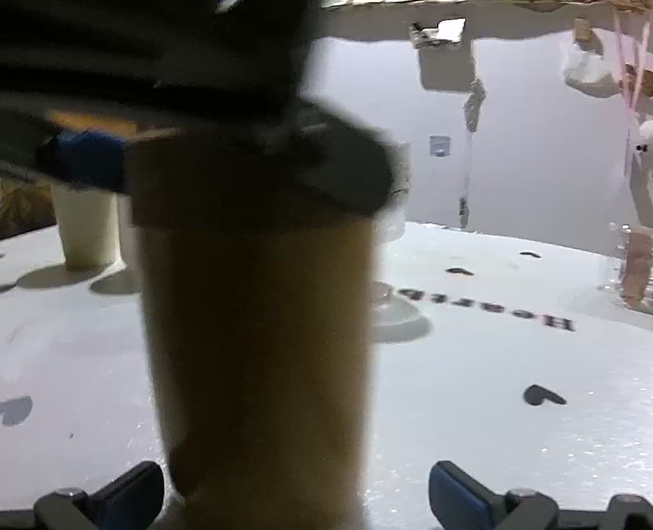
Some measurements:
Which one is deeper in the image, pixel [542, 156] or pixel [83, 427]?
Pixel [542, 156]
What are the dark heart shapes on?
The white tabletop
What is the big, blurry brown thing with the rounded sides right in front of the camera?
It looks like a paper cup
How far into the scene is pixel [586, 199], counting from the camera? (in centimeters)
111.8 centimeters
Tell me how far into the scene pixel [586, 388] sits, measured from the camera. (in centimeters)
24.1 centimeters
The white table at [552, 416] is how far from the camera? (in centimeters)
21.1 centimeters
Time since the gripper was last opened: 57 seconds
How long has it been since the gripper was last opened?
57 seconds
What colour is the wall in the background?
The wall is a pale greyish white.
